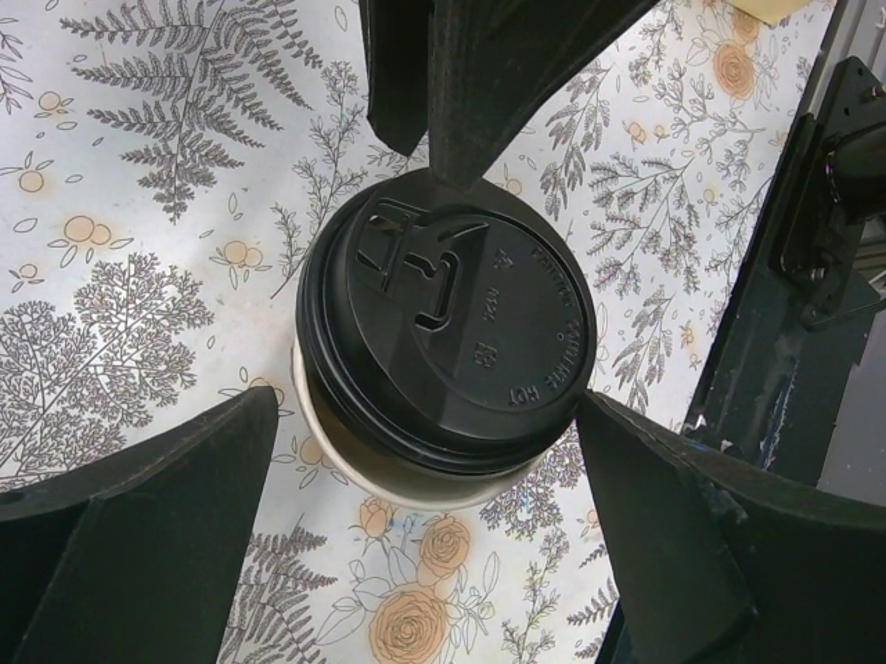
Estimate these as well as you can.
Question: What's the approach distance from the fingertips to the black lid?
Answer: 6 millimetres

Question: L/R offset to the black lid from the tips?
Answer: Right: 5 millimetres

